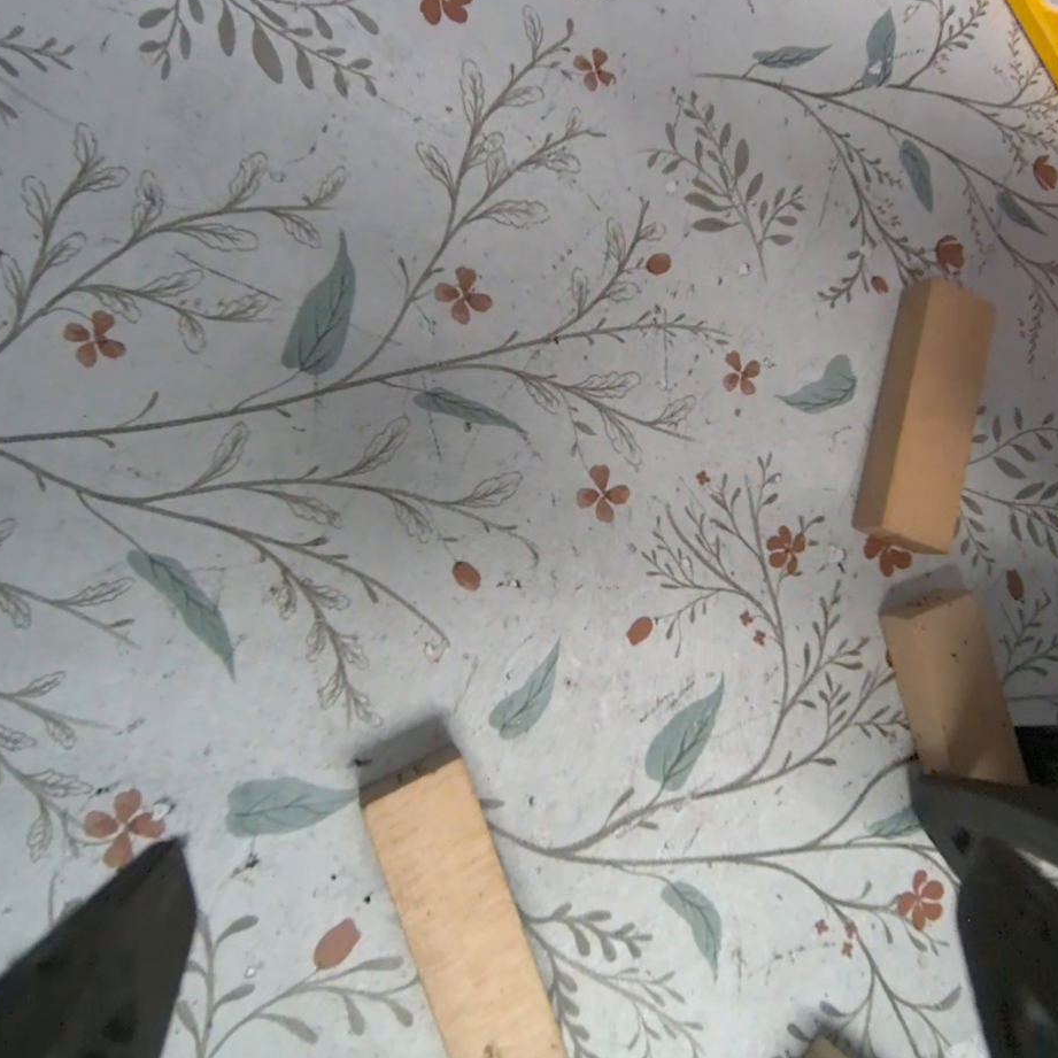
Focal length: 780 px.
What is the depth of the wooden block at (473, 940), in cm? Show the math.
Physical size ≈ 2.5 cm
Edges: (414, 961), (520, 924)
Size in the image = √((520 − 414)² + (961 − 924)²) = 112 px
Depth = focal length × physical size / size in the image = 780 × 2.5 / 112 = 17.4 cm
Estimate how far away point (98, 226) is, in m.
0.184
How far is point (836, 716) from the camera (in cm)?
22.6
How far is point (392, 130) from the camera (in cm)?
20.6
